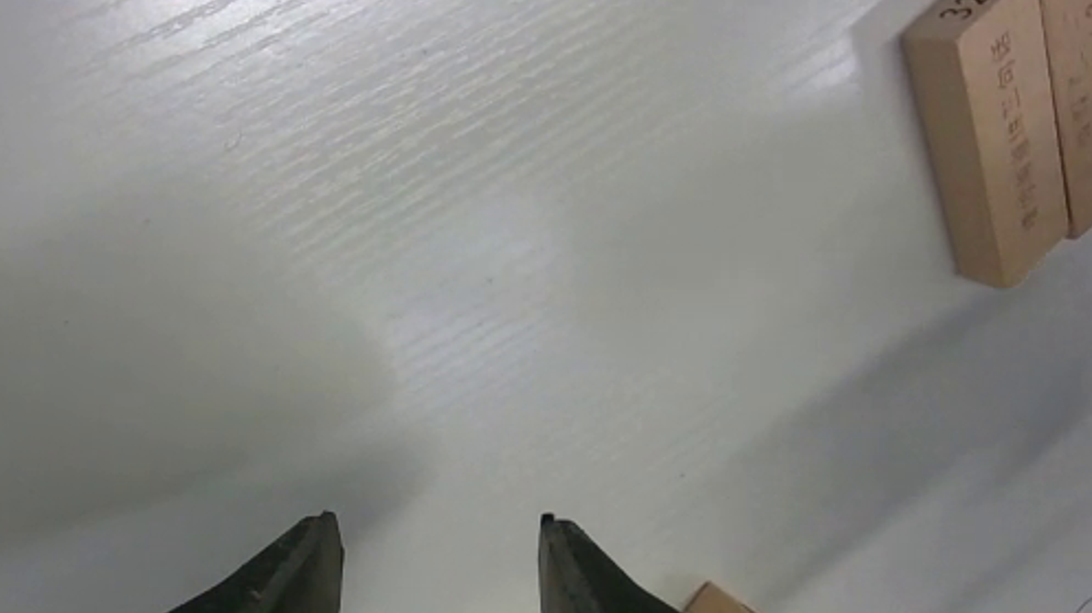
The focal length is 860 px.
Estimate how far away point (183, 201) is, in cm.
14.0
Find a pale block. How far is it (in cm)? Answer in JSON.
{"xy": [976, 49], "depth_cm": 18.5}
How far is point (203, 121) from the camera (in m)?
0.136
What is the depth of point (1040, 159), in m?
0.209
